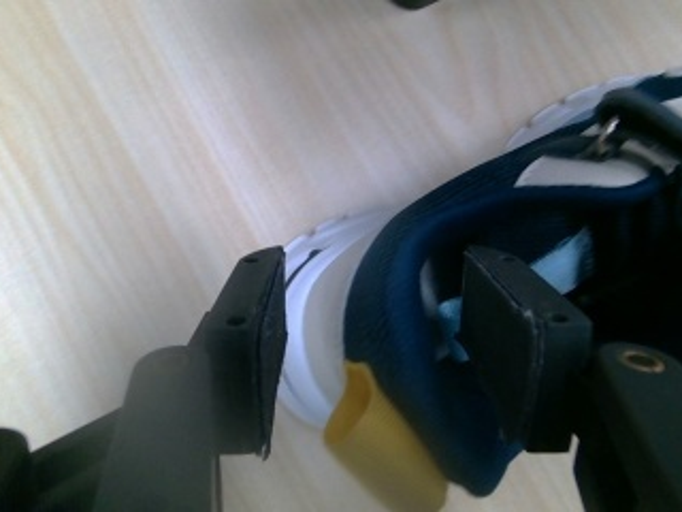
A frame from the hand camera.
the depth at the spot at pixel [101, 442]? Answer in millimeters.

It's roughly 63mm from the lens.

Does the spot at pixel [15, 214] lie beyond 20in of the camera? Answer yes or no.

No.

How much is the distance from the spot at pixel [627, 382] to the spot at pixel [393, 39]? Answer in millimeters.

Just about 171mm.

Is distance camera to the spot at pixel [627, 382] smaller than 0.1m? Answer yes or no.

Yes.

